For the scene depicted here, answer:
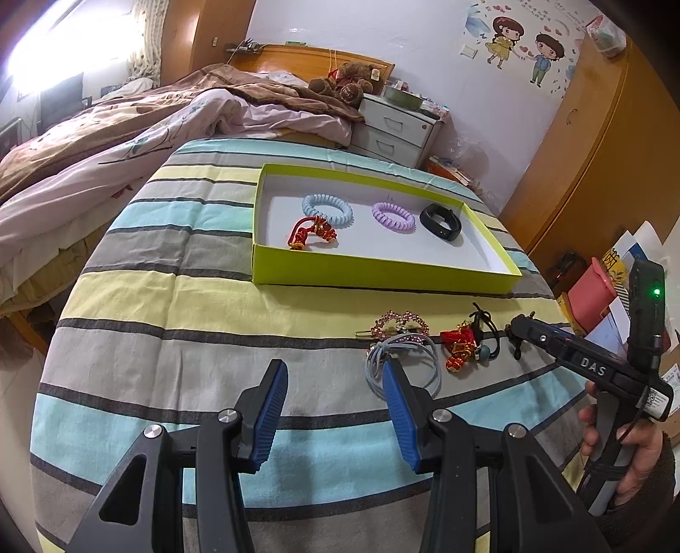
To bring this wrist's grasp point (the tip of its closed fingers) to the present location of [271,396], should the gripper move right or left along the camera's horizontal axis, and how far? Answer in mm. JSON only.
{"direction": "left", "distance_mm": 24}

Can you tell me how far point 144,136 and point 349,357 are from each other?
0.665m

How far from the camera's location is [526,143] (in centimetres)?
110.0

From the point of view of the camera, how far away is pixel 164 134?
0.422m

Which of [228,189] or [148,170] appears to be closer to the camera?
[228,189]

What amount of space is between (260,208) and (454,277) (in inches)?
7.71

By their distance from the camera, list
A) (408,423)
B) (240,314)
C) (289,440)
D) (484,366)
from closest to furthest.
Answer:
(408,423)
(289,440)
(240,314)
(484,366)

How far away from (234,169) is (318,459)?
327mm

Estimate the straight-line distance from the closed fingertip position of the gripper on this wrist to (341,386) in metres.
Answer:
0.028

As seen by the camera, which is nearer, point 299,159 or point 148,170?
point 299,159

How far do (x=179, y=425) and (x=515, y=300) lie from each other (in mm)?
348

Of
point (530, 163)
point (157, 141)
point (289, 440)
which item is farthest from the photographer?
point (530, 163)

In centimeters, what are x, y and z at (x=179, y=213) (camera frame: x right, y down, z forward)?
(-14.8, -7.9, 20.5)

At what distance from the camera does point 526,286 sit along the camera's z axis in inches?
11.66

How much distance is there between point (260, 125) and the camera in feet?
2.472

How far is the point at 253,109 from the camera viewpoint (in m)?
0.733

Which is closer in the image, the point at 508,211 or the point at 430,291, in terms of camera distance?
the point at 430,291

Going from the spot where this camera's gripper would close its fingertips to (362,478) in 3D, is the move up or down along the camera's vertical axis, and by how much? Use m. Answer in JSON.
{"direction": "down", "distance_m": 0.062}

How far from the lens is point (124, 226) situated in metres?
0.178

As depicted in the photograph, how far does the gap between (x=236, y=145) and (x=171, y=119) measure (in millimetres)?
364

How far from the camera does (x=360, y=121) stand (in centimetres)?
111.3

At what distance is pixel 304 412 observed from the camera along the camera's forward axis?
13.5 centimetres

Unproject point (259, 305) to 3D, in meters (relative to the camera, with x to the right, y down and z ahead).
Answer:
(-0.052, 0.005, 0.171)

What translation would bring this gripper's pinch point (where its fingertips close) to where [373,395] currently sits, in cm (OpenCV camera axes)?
(2.2, 2.5, 2.1)

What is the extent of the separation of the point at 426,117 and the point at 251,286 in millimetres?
1311

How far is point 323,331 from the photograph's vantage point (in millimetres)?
173

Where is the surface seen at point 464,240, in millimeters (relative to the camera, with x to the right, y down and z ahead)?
(173, -78, 319)
